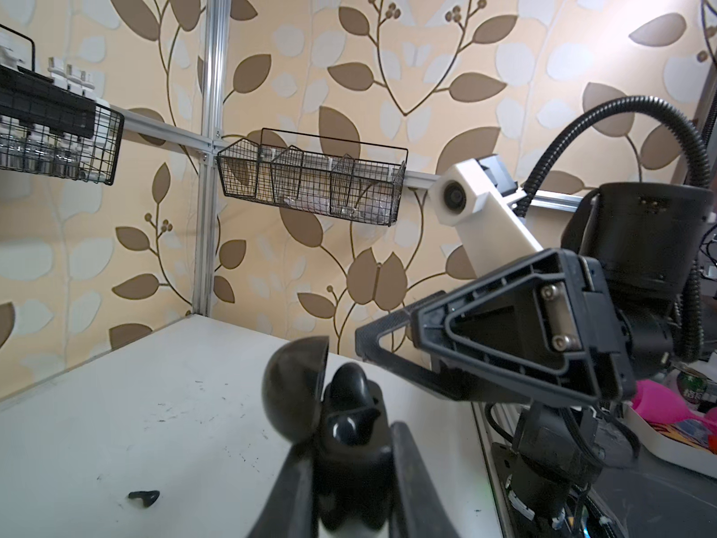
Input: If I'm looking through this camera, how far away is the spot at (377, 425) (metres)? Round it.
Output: It's about 0.09 m away.
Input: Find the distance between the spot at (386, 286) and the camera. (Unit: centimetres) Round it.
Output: The depth is 74 cm.
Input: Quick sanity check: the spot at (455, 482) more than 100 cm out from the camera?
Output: Nope.
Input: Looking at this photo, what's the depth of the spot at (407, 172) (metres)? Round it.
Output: The depth is 0.66 m.
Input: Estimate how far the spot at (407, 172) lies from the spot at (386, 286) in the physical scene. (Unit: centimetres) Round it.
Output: 25 cm
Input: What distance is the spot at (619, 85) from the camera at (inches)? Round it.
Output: Somewhere near 23 in.
